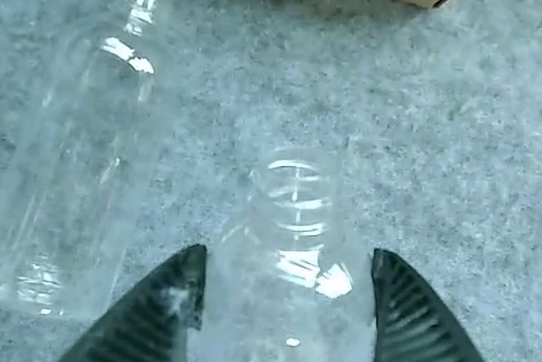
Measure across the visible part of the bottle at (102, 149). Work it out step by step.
Physical size ≈ 4.3 cm
Edge pixels: (32, 127), (148, 165)
Size in the image = √((148 - 32)² + (165 - 127)²) = 122 px
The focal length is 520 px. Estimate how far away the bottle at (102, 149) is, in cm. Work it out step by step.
Distance from the camera = focal length · physical size / size in the image = 520 · 4.3 / 122 = 18.3 cm
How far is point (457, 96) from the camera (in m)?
0.216
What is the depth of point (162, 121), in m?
0.195
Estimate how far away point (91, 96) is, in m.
0.191
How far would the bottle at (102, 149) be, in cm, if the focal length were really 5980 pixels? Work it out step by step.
Distance from the camera = focal length · physical size / size in the image = 5980 · 4.3 / 122 = 210.8 cm
